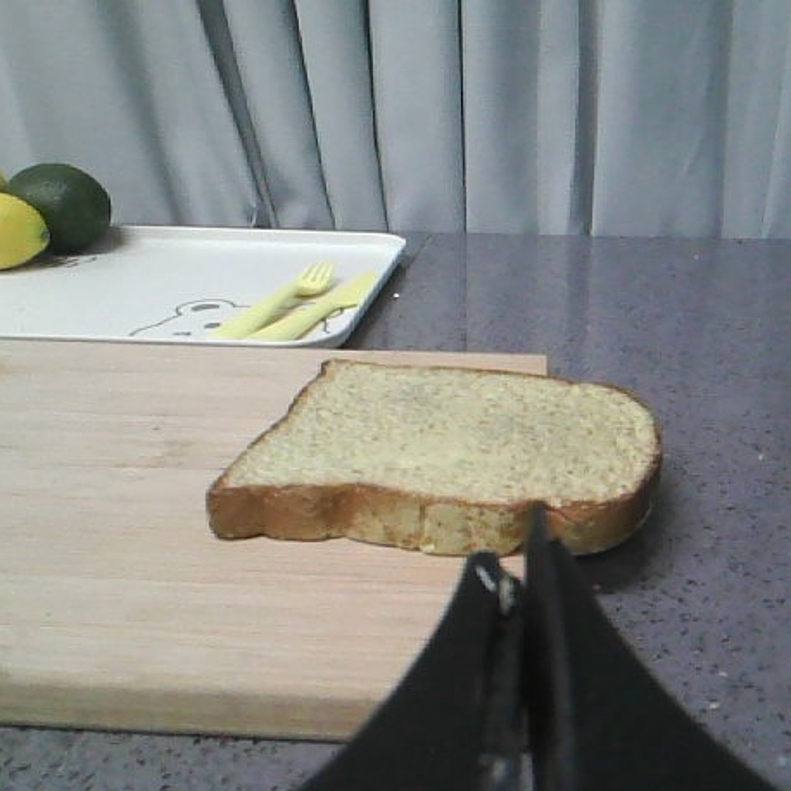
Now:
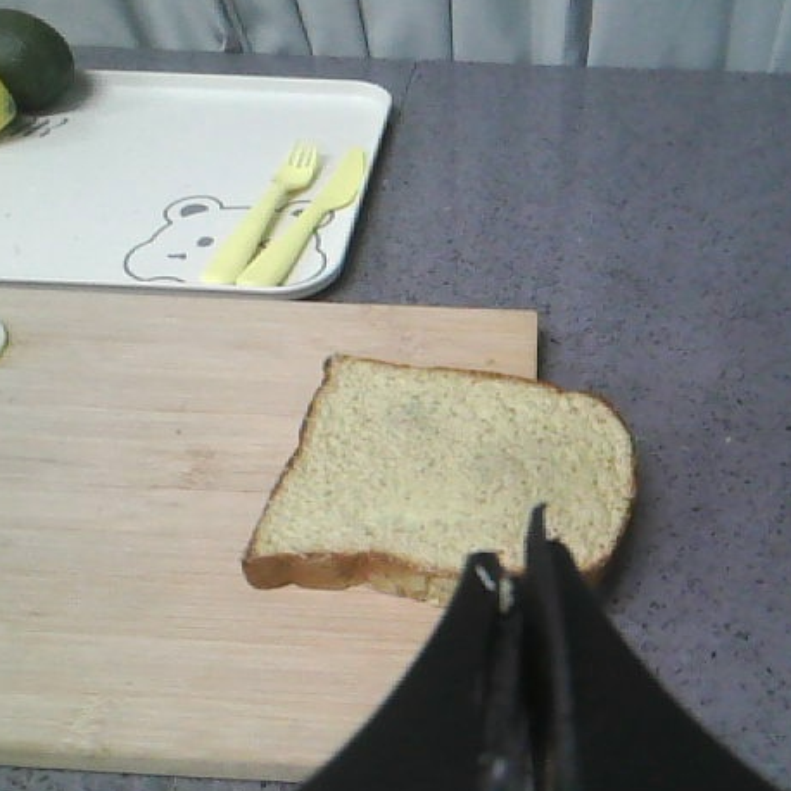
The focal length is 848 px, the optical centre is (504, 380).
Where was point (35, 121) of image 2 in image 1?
[65, 259]
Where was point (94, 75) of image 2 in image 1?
[128, 230]
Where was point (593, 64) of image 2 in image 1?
[596, 234]
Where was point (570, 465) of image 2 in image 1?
[585, 430]
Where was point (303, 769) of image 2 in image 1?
[252, 703]
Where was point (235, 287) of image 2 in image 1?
[237, 341]
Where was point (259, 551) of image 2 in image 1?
[228, 484]
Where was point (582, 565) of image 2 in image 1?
[602, 501]
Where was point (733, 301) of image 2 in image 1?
[750, 366]
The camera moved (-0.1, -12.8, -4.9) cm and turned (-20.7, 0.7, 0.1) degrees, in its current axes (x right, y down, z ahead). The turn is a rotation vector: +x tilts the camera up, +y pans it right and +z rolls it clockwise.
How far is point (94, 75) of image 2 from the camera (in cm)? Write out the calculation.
Match in image 1: (128, 230)
Lens distortion: small
Without the rotation = (128, 230) rotated by (20.7, -0.7, -0.1) degrees = (59, -125)
Disparity in y = -125 - 75 = -200 px
Pixels from centre = -125 - 380 = -505 px
Depth = (focal length * move down - pixels from centre * move ahead) / disparity = (848 * (-12.8) - (-505) * (-4.9)) / (-200) = (-10854.4 - 2474.5) / (-200) = -13328.9 / (-200) = 66.6 cm
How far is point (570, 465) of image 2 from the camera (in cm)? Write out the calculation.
Match in image 1: (585, 430)
Lens distortion: small
Without the rotation = (585, 430) rotated by (20.7, -0.7, -0.1) degrees = (578, 115)
Disparity in y = 115 - 465 = -350 px
Pixels from centre = 115 - 380 = -265 px
Depth = (focal length * move down - pixels from centre * move ahead) / disparity = (848 * (-12.8) - (-265) * (-4.9)) / (-350) = (-10854.4 - 1298.5) / (-350) = -12152.9 / (-350) = 34.7 cm
